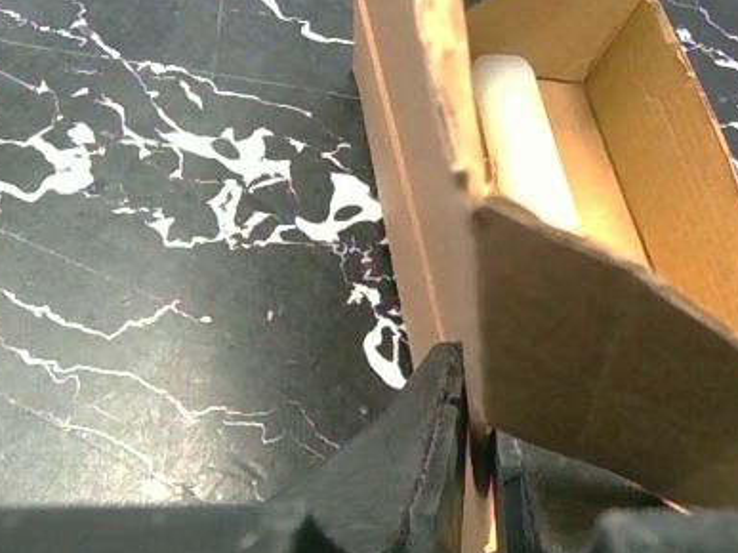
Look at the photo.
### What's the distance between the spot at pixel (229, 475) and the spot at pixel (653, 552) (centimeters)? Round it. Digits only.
20

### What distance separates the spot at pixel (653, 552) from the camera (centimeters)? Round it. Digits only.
3

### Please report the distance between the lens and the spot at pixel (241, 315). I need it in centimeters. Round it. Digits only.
25

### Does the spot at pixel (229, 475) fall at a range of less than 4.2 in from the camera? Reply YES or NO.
NO.

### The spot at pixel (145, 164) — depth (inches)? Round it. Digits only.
10

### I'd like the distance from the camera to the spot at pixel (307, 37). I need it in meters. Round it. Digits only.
0.30

